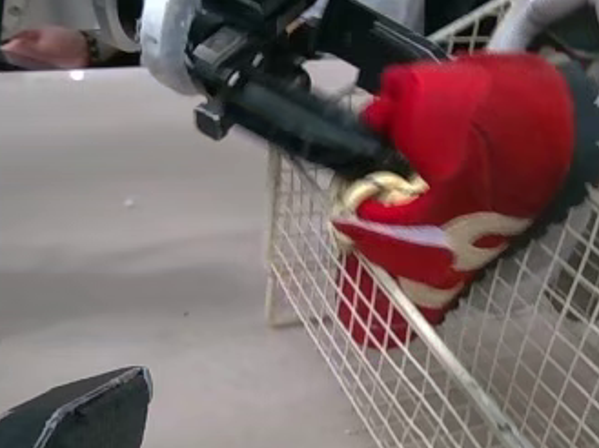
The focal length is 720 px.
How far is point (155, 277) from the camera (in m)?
0.39
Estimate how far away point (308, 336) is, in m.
0.37
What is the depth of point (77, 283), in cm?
38.4
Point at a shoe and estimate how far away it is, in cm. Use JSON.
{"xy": [499, 132], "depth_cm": 21.0}
